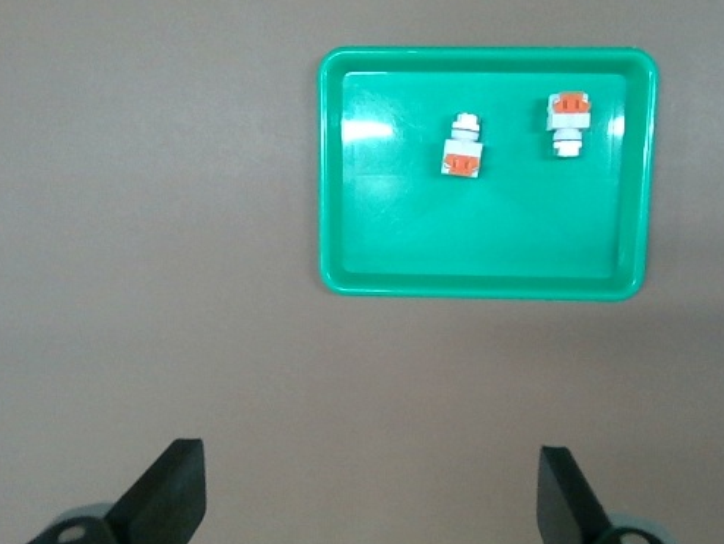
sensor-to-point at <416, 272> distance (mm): 617
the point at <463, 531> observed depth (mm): 663
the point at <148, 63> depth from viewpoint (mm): 615
